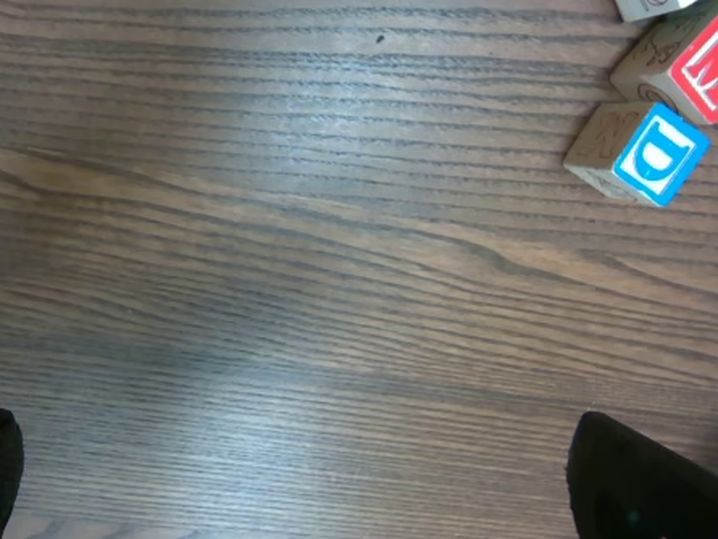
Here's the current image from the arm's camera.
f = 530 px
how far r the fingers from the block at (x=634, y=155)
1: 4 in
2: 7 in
2
